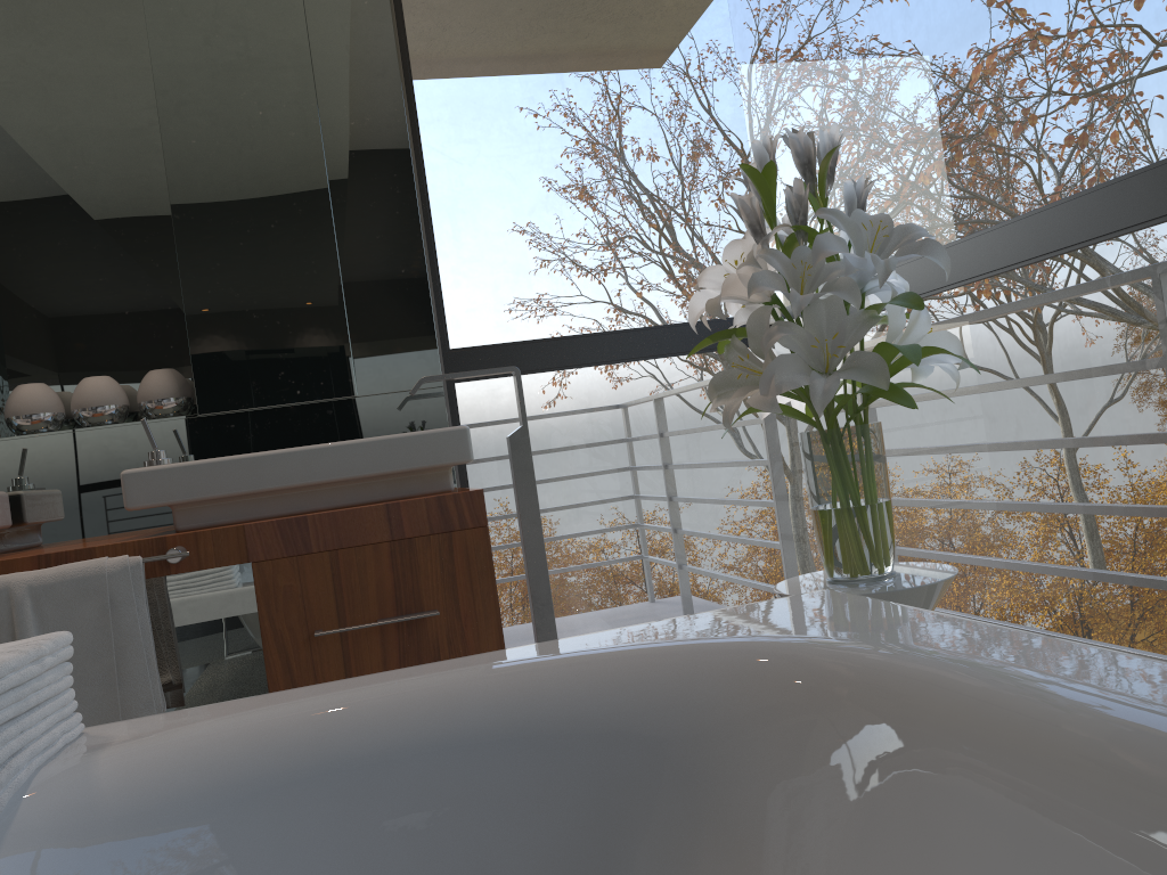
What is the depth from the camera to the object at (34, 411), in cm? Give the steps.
Edge pixels: (4, 408), (64, 408)
True span across the line of sight ≈ 15.3 cm
Apparent span = 64 − 4 = 60 px
Focal length ≈ 1010 px
Depth = focal length × true span / apparent span = 1010 × 15.3 / 60 = 257.6 cm
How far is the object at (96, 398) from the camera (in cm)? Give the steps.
Edge pixels: (71, 401), (129, 401)
True span across the line of sight ≈ 14.9 cm
Apparent span = 129 − 71 = 58 px
Depth = focal length × true span / apparent span = 1010 × 14.9 / 58 = 259.5 cm
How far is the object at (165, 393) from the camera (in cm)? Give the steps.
Edge pixels: (137, 394), (194, 394)
True span across the line of sight ≈ 14.9 cm
Apparent span = 194 − 137 = 57 px
Depth = focal length × true span / apparent span = 1010 × 14.9 / 57 = 264.0 cm
